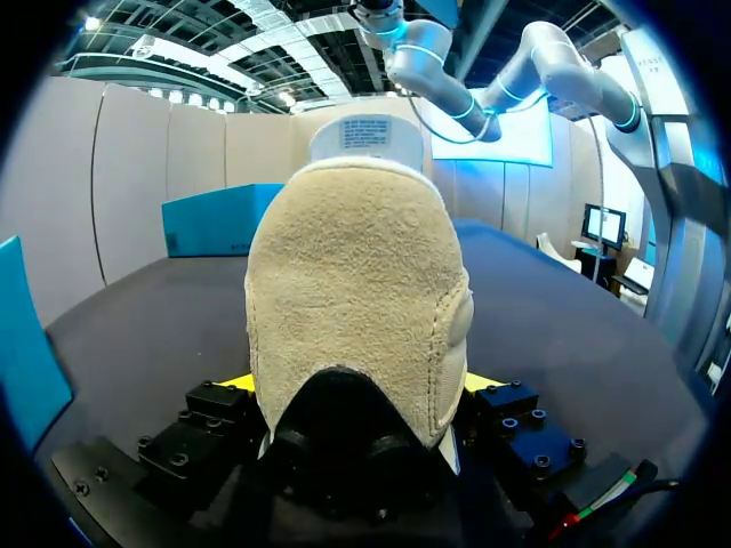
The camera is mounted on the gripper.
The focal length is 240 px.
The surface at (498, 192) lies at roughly 188.3 cm from the camera.
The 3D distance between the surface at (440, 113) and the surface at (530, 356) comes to 219.3 cm.
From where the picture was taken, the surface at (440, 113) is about 166.0 cm away.
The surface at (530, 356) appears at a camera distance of 15.5 cm.
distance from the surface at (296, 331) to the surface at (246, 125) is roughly 287.8 cm
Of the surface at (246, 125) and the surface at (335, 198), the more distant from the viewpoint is the surface at (246, 125).
